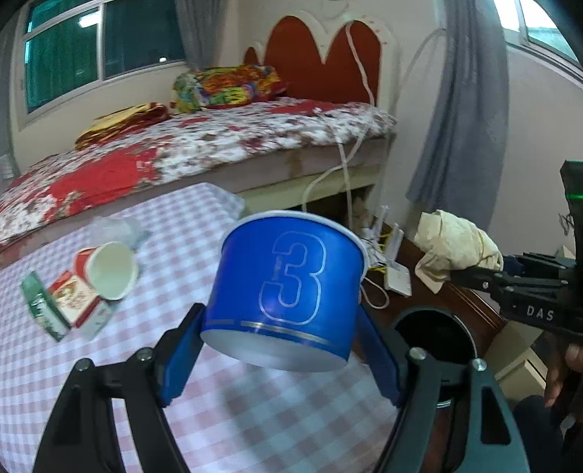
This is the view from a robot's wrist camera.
- Depth of the spot at pixel (102, 203) minus depth of the spot at pixel (282, 357)?
- Subtracting the depth of the spot at pixel (282, 357) from that of the spot at pixel (102, 203) gives 290 millimetres.
- Depth of the spot at pixel (391, 142) minus depth of the spot at pixel (178, 311)?
- Subtracting the depth of the spot at pixel (178, 311) from that of the spot at pixel (391, 142) gives 614 millimetres.
- Depth of the spot at pixel (343, 199) minus depth of the spot at pixel (364, 78)?
- Subtracting the depth of the spot at pixel (364, 78) from that of the spot at pixel (343, 199) gives 360 millimetres.
- What's the depth of the spot at pixel (277, 77) in this frame?
- The distance from the camera to the spot at pixel (277, 77) is 1161 millimetres.
- What distance separates the spot at pixel (277, 77) from the spot at pixel (102, 203)?
- In the real scene, the spot at pixel (277, 77) and the spot at pixel (102, 203) are separated by 1214 millimetres, point to point.
